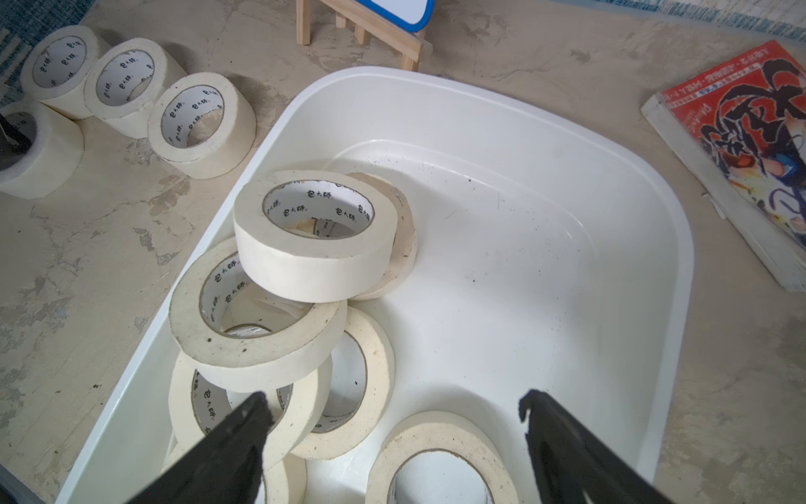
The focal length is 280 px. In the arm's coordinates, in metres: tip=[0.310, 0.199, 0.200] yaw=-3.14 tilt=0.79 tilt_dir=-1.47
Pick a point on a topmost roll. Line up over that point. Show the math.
Topmost roll: at (313, 262)
Where the gripper would land: (417, 371)
Error right in the image: about -0.060 m
Error up in the image: about 0.065 m
Image right, in the arm's axes = (cos(yaw), sin(yaw)) = (cos(-3.14), sin(-3.14)) = (-1.000, -0.002)
Image up, in the arm's axes = (-sin(yaw), cos(yaw)) = (0.002, -1.000)
Move = error right * image right + error up * image up = -0.060 * (-1.000, -0.002) + 0.065 * (0.002, -1.000) = (0.060, -0.065) m
New position = tip + move = (0.310, 0.199) + (0.060, -0.065) = (0.370, 0.134) m
Distance to move = sqrt(0.060^2 + (-0.065)^2) = 0.088 m
Lined up already (within 0.02 m)? 0.088 >= 0.02, so no
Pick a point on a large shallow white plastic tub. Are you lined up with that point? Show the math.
Large shallow white plastic tub: at (545, 262)
Where the gripper would land: (417, 371)
Error right in the image: about 0.128 m
Error up in the image: about 0.096 m
Image right, in the arm's axes = (cos(yaw), sin(yaw)) = (cos(-3.14), sin(-3.14)) = (-1.000, -0.002)
Image up, in the arm's axes = (-sin(yaw), cos(yaw)) = (0.002, -1.000)
Move = error right * image right + error up * image up = 0.128 * (-1.000, -0.002) + 0.096 * (0.002, -1.000) = (-0.128, -0.096) m
New position = tip + move = (0.310, 0.199) + (-0.128, -0.096) = (0.182, 0.103) m
Distance to move = sqrt((-0.128)^2 + (-0.096)^2) = 0.160 m
Lined up (within 0.02 m)? 0.160 >= 0.02, so no
